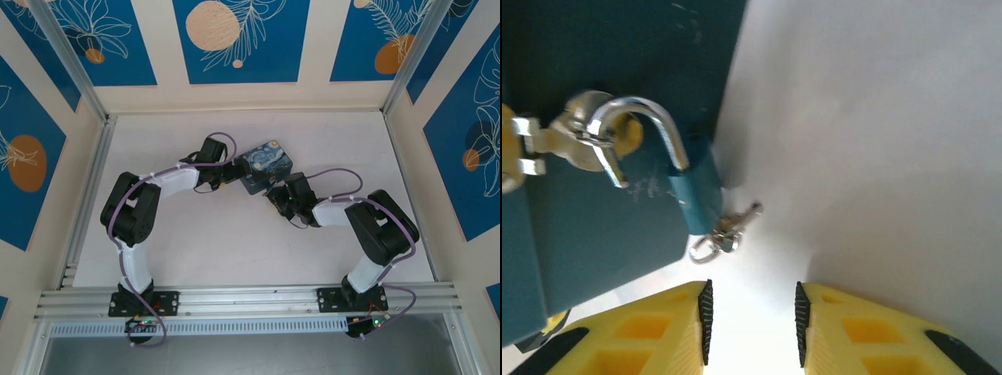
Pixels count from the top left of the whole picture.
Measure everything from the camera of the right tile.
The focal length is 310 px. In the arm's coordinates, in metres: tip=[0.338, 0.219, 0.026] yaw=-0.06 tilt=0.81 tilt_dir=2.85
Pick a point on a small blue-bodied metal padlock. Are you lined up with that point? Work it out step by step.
Small blue-bodied metal padlock: pixel (693, 194)
Spot straight below the gripper: (786, 277)
Gap right in the image ≈ -0.020 m
Gap up in the image ≈ 0.030 m
Image right, in the arm's axes = (cos(yaw), sin(yaw)) = (cos(-0.06), sin(-0.06)) = (0.998, -0.060)
Image up, in the arm's axes = (-sin(yaw), cos(yaw)) = (0.060, 0.998)
Move = gap right × image right + gap up × image up = -0.020 × (0.998, -0.060) + 0.030 × (0.060, 0.998) = (-0.018, 0.031) m
New position = tip + move = (0.338, 0.219) + (-0.018, 0.031) = (0.320, 0.250) m
Distance to move = √((-0.018)² + 0.031²) = 0.036 m
Lined up (within 0.02 m)? 0.036 ≥ 0.02, so no
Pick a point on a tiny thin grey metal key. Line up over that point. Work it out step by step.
Tiny thin grey metal key: pixel (726, 230)
Spot straight below the gripper: (786, 277)
Gap right in the image ≈ -0.023 m
Gap up in the image ≈ 0.012 m
Image right, in the arm's axes = (cos(yaw), sin(yaw)) = (cos(-0.06), sin(-0.06)) = (0.998, -0.060)
Image up, in the arm's axes = (-sin(yaw), cos(yaw)) = (0.060, 0.998)
Move = gap right × image right + gap up × image up = -0.023 × (0.998, -0.060) + 0.012 × (0.060, 0.998) = (-0.022, 0.013) m
New position = tip + move = (0.338, 0.219) + (-0.022, 0.013) = (0.316, 0.232) m
Distance to move = √((-0.022)² + 0.013²) = 0.026 m
Lined up already (within 0.02 m)? 0.026 ≥ 0.02, so no
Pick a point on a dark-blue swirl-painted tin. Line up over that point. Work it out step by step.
Dark-blue swirl-painted tin: pixel (596, 233)
Spot straight below the gripper: (786, 277)
Gap right in the image ≈ -0.043 m
Gap up in the image ≈ 0.015 m
Image right, in the arm's axes = (cos(yaw), sin(yaw)) = (cos(-0.06), sin(-0.06)) = (0.998, -0.060)
Image up, in the arm's axes = (-sin(yaw), cos(yaw)) = (0.060, 0.998)
Move = gap right × image right + gap up × image up = -0.043 × (0.998, -0.060) + 0.015 × (0.060, 0.998) = (-0.042, 0.018) m
New position = tip + move = (0.338, 0.219) + (-0.042, 0.018) = (0.296, 0.237) m
Distance to move = √((-0.042)² + 0.018²) = 0.046 m
Lined up already (within 0.02 m)? 0.046 ≥ 0.02, so no
